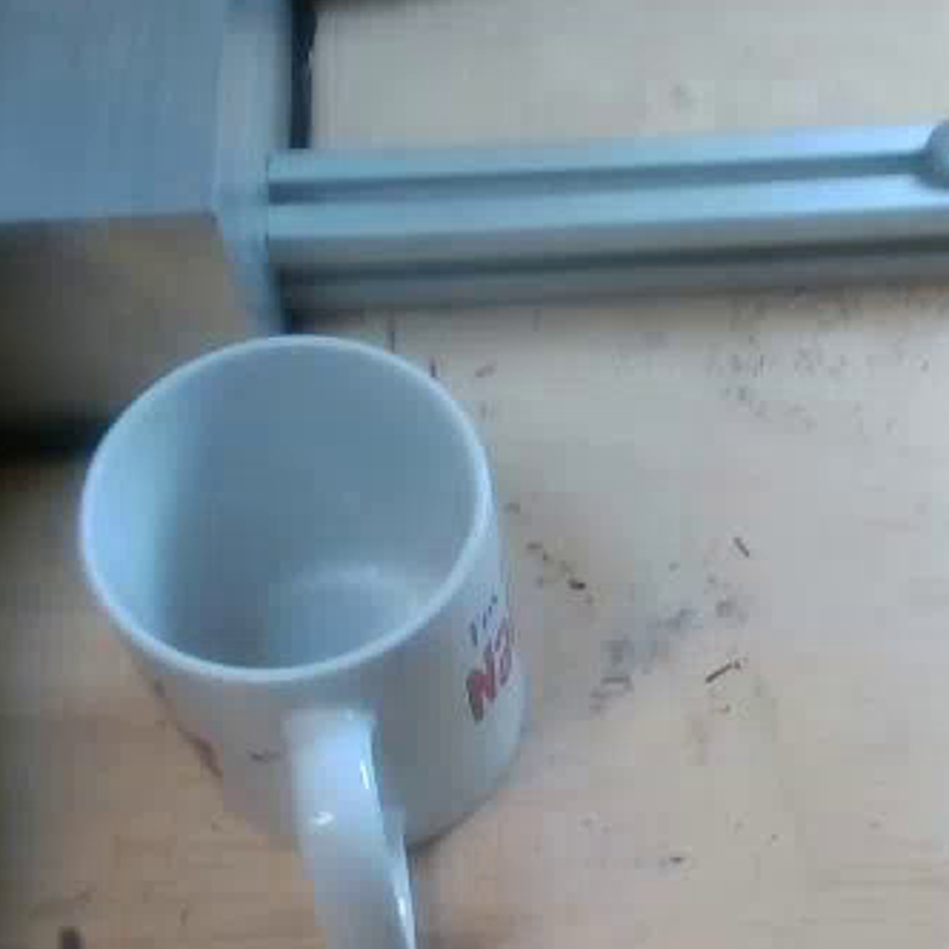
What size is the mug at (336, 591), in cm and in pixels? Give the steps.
Real size: about 12.3 cm
Edge pixels: (184, 363), (479, 805)
Size in the image = sqrt((479 - 184)^2 + (805 - 363)^2) = 531 px
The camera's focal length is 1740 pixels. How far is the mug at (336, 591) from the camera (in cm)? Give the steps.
Distance from the camera = focal length * real size / size in the image = 1740 * 12.3 / 531 = 40.3 cm
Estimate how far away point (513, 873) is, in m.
0.42
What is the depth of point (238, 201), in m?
0.43
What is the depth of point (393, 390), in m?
0.37
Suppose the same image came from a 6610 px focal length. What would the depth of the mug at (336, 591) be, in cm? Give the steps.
Distance from the camera = focal length * real size / size in the image = 6610 * 12.3 / 531 = 153.1 cm
